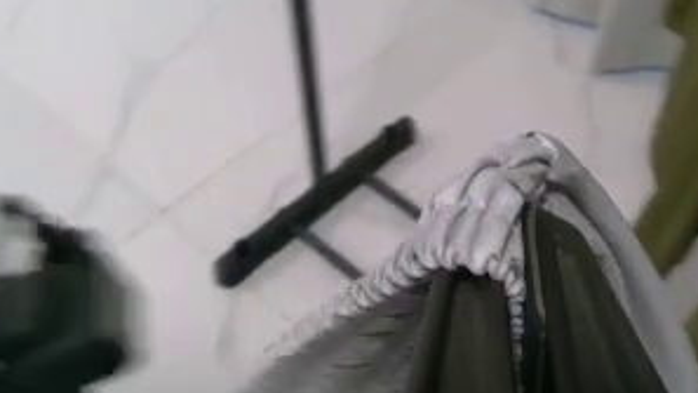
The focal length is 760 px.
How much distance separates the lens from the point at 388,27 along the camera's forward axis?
4.690 ft

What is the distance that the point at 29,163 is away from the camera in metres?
1.28

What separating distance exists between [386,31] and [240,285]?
1.879ft

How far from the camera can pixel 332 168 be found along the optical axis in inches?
48.55

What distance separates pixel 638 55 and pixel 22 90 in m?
1.06

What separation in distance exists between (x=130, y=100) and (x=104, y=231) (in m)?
0.27

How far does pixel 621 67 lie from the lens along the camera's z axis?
1315mm

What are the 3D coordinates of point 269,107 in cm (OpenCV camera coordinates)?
(-12.9, -14.9, 132.5)

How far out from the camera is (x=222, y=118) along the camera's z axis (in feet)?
4.32

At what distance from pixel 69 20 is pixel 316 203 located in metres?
0.66

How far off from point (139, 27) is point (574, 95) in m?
0.80

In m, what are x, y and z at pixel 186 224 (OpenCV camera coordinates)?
(-0.239, 0.044, 1.189)

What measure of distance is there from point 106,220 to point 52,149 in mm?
181

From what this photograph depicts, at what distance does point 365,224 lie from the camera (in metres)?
1.17

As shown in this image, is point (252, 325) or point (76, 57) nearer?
point (252, 325)

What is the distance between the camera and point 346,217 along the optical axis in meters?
1.18

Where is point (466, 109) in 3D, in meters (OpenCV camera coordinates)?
(0.203, -0.148, 1.300)

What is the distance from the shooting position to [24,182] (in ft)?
4.12

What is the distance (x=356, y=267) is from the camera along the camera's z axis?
110.8 centimetres
